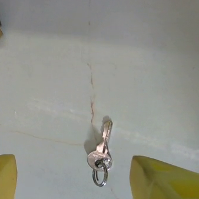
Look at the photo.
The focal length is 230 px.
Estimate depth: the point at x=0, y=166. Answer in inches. The camera is 3.0 in from the point at x=0, y=166.
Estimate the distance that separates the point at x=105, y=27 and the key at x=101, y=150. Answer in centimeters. Best guess: 7.6 cm.
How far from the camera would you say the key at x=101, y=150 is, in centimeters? About 15.0 cm from the camera.
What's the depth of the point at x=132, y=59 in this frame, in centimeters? About 13.2 cm.
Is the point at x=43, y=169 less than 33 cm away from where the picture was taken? yes
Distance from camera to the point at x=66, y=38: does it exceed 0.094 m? yes
